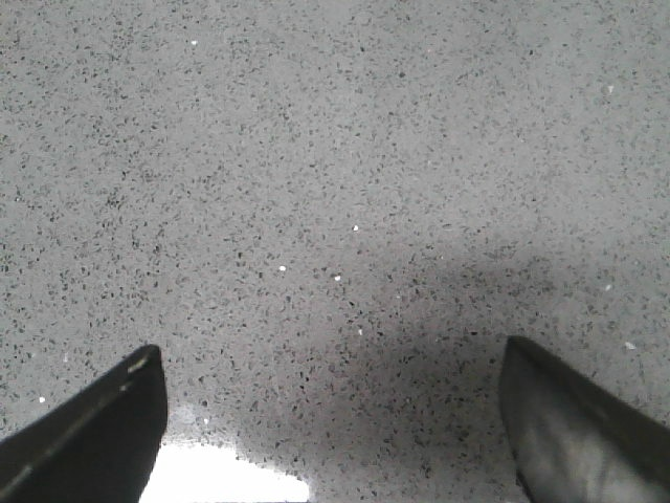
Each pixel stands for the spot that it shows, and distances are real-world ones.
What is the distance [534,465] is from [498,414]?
15.0cm

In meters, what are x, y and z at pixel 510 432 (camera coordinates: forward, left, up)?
(0.111, -0.038, -0.041)

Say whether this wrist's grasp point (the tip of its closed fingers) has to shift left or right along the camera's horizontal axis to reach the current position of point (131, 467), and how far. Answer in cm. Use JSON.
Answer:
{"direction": "left", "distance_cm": 3.9}

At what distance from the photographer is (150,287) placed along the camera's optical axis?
257 millimetres

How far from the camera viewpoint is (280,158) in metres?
0.276

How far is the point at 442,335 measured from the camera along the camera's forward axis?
0.250m

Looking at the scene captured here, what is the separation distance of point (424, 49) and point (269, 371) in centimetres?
19.5

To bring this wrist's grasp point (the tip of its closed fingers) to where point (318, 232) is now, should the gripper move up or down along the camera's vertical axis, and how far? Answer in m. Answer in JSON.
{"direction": "up", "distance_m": 0.036}

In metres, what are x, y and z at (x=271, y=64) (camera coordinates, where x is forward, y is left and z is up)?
(0.291, 0.034, 0.098)

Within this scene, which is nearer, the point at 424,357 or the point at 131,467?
the point at 131,467

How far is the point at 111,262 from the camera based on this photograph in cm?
26.1

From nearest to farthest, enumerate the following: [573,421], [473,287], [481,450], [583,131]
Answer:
1. [573,421]
2. [481,450]
3. [473,287]
4. [583,131]

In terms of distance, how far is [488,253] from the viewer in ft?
0.856

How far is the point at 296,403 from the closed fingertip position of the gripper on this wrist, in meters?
0.134

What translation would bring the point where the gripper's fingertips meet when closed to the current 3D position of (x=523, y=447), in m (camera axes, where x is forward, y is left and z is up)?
(-0.012, -0.036, -0.010)

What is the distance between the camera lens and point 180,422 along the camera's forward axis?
23.9 cm

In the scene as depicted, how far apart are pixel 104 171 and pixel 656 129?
0.296m

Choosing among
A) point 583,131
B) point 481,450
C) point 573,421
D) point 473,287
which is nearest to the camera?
point 573,421

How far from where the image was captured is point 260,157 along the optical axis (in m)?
0.276

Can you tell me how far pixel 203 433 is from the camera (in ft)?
0.783

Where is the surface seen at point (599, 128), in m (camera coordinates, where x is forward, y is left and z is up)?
(0.279, -0.144, 0.060)

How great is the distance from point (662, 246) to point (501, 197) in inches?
3.22

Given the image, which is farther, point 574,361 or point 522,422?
point 574,361

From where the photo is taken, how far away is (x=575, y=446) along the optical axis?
0.085 meters

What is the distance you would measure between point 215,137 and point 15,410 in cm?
16.3

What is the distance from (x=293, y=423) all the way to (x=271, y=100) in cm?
16.9

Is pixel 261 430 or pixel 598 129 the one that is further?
pixel 598 129
